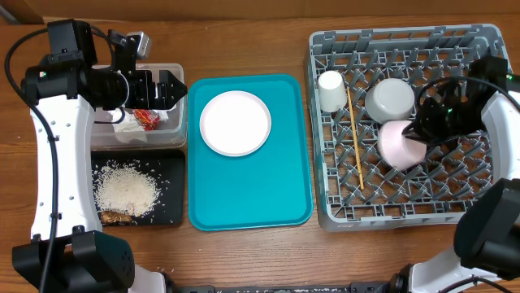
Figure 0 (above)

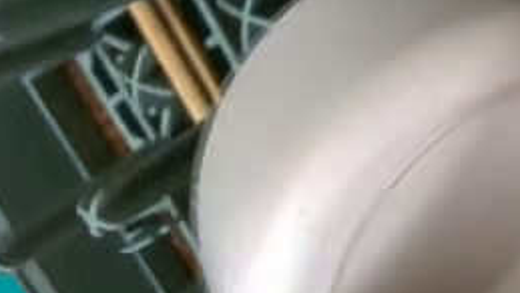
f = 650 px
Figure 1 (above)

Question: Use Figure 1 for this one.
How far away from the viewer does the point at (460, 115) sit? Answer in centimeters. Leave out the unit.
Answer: 8.2

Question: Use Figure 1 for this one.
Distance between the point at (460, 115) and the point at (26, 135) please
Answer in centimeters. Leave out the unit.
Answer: 21.6

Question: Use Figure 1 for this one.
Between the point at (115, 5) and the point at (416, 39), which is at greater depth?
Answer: point at (115, 5)

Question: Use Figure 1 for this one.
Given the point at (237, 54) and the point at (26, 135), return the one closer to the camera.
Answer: point at (237, 54)

